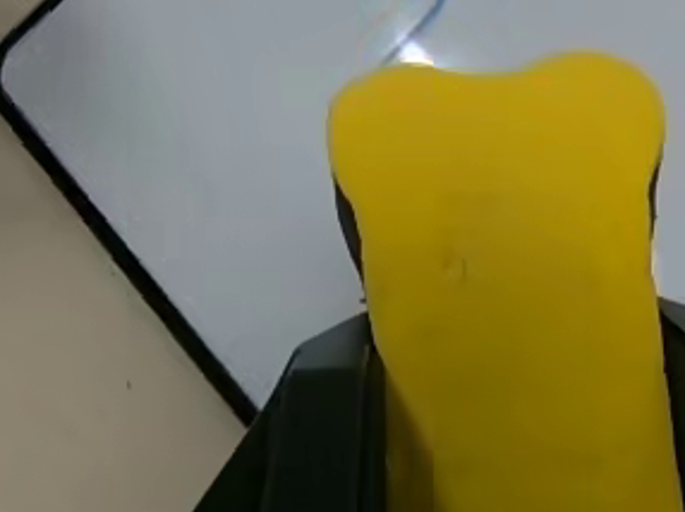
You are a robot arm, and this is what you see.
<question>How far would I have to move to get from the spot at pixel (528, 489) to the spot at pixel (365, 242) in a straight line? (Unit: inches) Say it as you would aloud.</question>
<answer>one inch</answer>
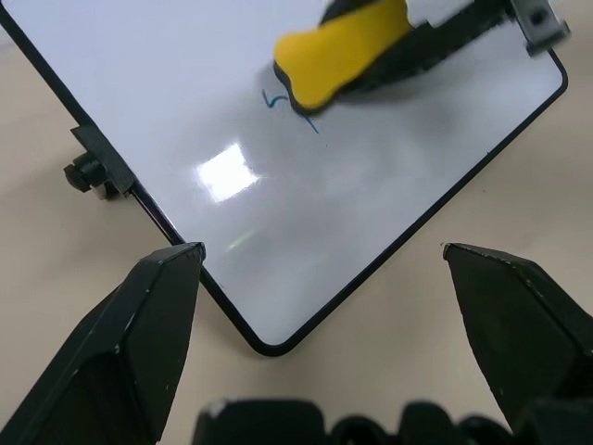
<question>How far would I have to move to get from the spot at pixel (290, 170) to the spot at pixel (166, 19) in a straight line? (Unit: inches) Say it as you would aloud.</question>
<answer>four inches</answer>
